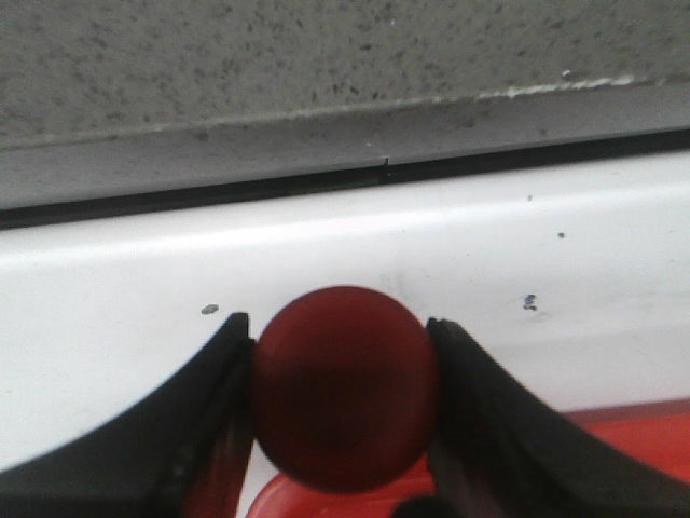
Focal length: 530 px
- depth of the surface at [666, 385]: 227 mm.
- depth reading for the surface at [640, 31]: 165 mm.
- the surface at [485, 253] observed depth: 248 mm.
